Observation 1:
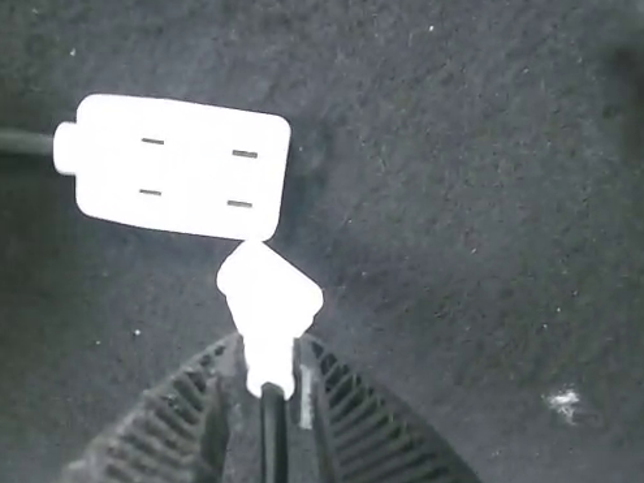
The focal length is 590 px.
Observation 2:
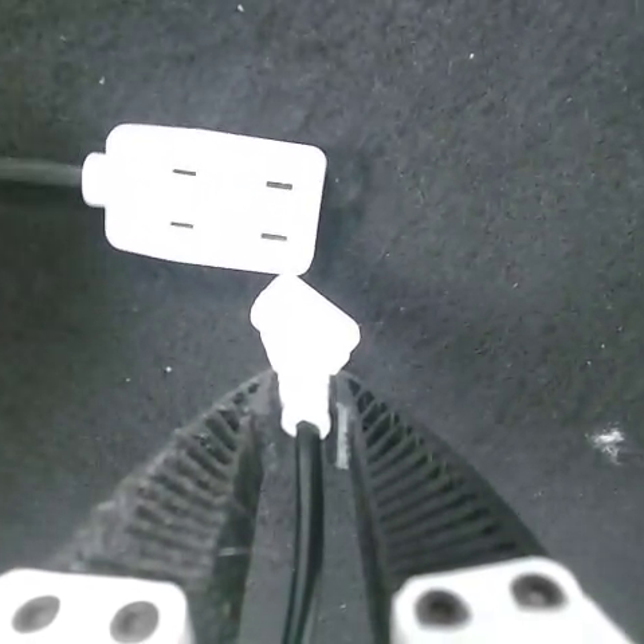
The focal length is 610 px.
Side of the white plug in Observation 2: left.
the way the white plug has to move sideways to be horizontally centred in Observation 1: right.
